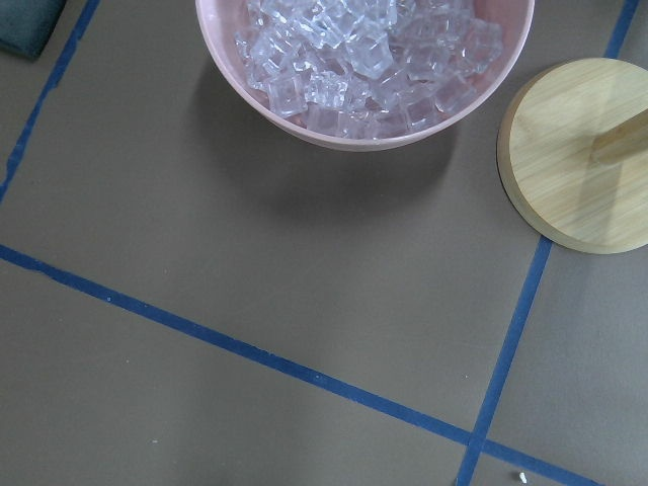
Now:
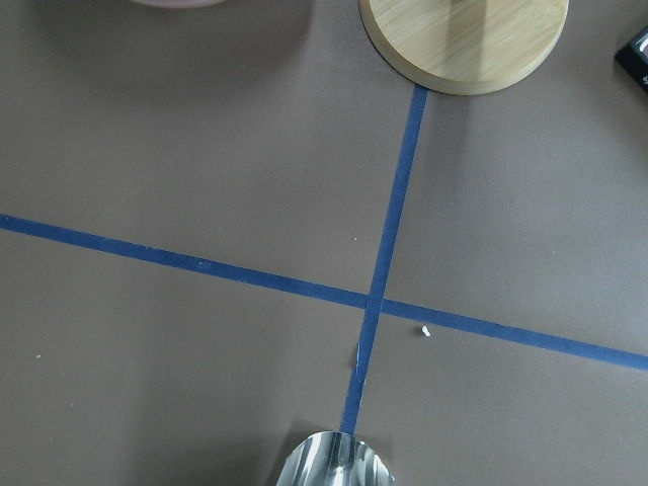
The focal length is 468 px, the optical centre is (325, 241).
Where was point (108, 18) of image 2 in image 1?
[264, 132]
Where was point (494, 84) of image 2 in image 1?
[618, 248]
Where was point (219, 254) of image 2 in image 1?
[335, 370]
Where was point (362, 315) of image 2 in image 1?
[464, 452]
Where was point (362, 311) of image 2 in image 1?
[464, 448]
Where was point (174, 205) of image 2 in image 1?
[300, 316]
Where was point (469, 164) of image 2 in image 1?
[583, 320]
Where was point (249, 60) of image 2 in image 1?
[388, 190]
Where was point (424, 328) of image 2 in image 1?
[522, 474]
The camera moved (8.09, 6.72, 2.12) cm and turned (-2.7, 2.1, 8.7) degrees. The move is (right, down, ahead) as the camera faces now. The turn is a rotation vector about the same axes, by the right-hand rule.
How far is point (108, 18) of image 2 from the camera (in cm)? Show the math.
Same point in image 1: (264, 132)
Lens distortion: small
Without the rotation = (264, 132) rotated by (2.7, -2.1, -8.7) degrees = (228, 120)
Shift in x = 228 − 108 = 120 px
Pixels from centre = 228 − 325 = -97 px
Depth = (focal length × move right − pixels from centre × move ahead) / shift = (468 × 8.09 − (-97) × 2.12) / 120 = (3786.12 − (-205.64)) / 120 = 3991.76 / 120 = 33.3 cm
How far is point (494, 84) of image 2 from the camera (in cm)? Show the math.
Same point in image 1: (618, 248)
Lens distortion: small
Without the rotation = (618, 248) rotated by (2.7, -2.1, -8.7) degrees = (592, 184)
Shift in y = 184 − 84 = 100 px
Pixels from centre = 184 − 241 = -57 px
Depth = (focal length × move down − pixels from centre × move ahead) / shift = (468 × 6.72 − (-57) × 2.12) / 100 = (3144.96 − (-120.84)) / 100 = 3265.8 / 100 = 32.7 cm
